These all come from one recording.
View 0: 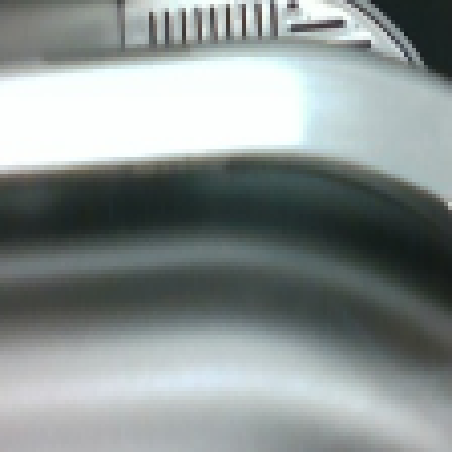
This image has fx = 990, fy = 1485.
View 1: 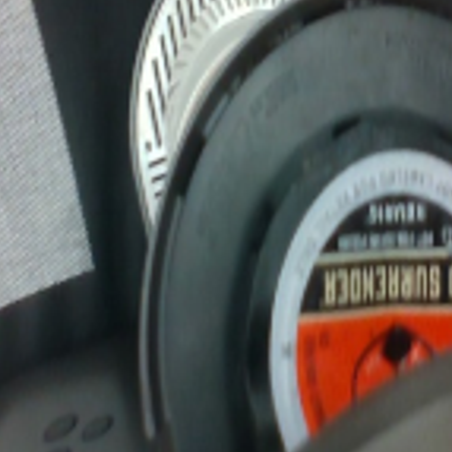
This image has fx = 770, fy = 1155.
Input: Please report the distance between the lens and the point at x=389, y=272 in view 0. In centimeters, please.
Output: It's 9.4 centimetres away.
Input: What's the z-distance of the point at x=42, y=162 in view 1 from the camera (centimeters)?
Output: Its depth is about 43.1 centimetres.
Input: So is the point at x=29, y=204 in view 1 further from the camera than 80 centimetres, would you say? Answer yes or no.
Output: no
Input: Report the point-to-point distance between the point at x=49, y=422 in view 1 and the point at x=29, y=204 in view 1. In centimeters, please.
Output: Roughly 9.1 centimetres in a straight line.
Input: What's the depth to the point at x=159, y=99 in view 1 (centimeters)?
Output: Roughly 40.3 centimetres from the viewpoint.
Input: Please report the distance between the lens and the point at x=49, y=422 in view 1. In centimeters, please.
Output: Estimated at 38.4 centimetres.
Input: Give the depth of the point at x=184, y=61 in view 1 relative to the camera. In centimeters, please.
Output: 39.2 centimetres.
